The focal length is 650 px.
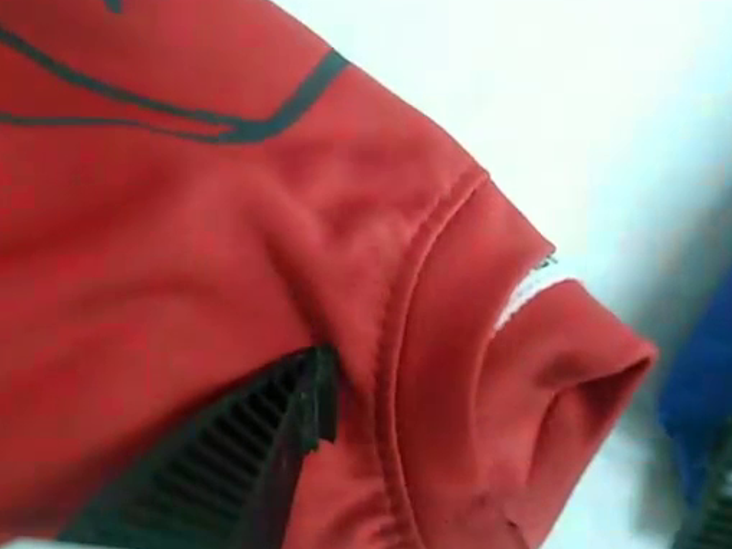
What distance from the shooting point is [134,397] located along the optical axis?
0.122 meters

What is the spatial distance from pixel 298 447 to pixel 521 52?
94mm

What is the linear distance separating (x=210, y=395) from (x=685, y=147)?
0.114m

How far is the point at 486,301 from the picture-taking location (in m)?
0.128

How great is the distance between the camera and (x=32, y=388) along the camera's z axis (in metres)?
0.119

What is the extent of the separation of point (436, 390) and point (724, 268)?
0.072m

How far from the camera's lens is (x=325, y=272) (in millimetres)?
127

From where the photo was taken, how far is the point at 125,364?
12.2cm

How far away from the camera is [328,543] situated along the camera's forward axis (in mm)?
130

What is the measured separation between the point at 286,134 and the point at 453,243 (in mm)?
39

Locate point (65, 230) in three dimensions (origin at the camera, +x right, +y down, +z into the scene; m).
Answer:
(-0.056, -0.008, 0.121)

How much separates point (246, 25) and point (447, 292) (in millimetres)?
65

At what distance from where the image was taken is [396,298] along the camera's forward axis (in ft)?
0.422

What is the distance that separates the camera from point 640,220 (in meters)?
0.145

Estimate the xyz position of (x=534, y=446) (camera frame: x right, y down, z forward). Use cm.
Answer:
(3.4, 3.4, 13.2)

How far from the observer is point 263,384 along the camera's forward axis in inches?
4.55

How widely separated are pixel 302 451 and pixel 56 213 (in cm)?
6.4

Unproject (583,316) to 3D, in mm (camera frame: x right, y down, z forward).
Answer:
(43, 8, 130)
